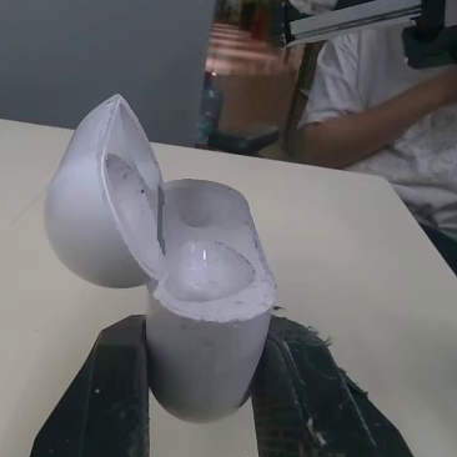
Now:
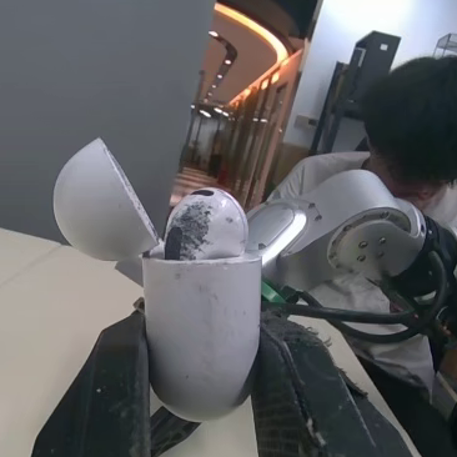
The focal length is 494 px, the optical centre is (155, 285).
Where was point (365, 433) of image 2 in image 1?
on the gripper
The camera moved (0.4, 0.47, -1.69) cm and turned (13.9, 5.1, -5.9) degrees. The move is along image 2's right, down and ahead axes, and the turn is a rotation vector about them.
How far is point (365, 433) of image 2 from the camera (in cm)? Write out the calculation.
Match in image 1: it moves with the camera, so can't triangulate
Depth by eye ≈ 6.2 cm
